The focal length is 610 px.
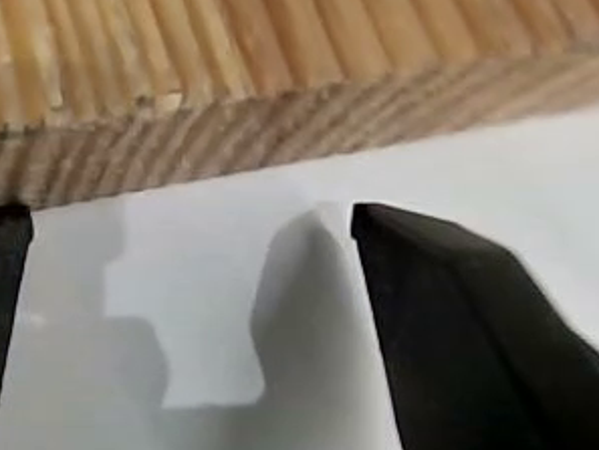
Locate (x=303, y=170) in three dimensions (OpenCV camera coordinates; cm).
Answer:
(0.1, -1.1, 12.2)

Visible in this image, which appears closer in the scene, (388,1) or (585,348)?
(585,348)

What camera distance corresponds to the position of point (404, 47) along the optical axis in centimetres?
10.1

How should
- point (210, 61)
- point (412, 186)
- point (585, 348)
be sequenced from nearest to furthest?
point (585, 348) < point (210, 61) < point (412, 186)

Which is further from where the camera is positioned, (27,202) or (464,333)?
(27,202)

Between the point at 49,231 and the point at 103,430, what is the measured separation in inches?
1.41

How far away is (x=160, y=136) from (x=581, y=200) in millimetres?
87

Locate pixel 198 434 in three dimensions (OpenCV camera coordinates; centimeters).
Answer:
(-1.7, 3.4, 10.2)

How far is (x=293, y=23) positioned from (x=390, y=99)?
2.2 centimetres

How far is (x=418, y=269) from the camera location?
0.08 m

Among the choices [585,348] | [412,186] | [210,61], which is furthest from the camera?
[412,186]

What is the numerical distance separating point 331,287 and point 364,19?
4.8cm

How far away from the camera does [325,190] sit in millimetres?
121

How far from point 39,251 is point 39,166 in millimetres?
20

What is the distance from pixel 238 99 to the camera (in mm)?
91

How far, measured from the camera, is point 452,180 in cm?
12.7

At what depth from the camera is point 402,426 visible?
0.09 meters

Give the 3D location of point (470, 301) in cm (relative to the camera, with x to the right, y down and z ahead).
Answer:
(1.8, 0.8, 6.9)

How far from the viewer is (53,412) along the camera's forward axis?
97 mm

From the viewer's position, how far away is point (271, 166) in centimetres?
12.0

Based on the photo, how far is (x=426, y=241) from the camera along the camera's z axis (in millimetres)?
81

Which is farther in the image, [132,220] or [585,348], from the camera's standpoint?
[132,220]
